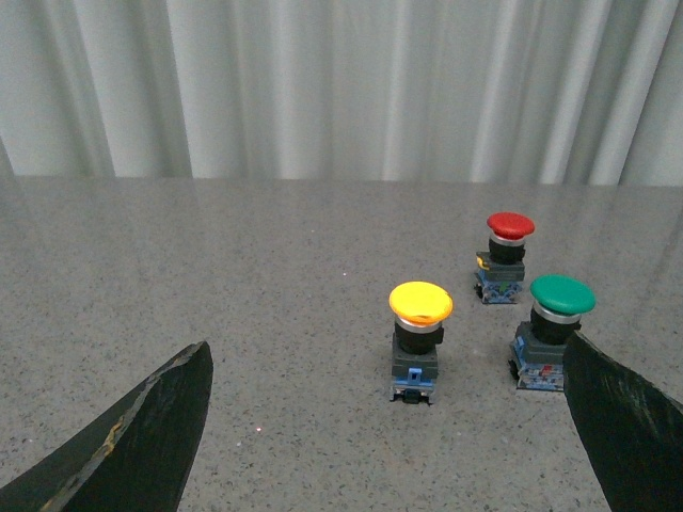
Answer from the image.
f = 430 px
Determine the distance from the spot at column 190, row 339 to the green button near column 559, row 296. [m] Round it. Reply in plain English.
The spot at column 190, row 339 and the green button near column 559, row 296 are 0.27 m apart.
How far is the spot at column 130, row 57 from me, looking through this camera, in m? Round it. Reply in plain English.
In camera coordinates, the spot at column 130, row 57 has a depth of 0.61 m.
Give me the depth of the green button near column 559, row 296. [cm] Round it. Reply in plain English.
The estimated depth of the green button near column 559, row 296 from the camera is 26 cm.
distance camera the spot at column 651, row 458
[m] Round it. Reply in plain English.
The spot at column 651, row 458 lies at roughly 0.07 m from the camera.
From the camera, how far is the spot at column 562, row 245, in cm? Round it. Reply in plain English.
Relative to the camera, the spot at column 562, row 245 sits at a depth of 49 cm.
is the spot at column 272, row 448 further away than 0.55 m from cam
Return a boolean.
False
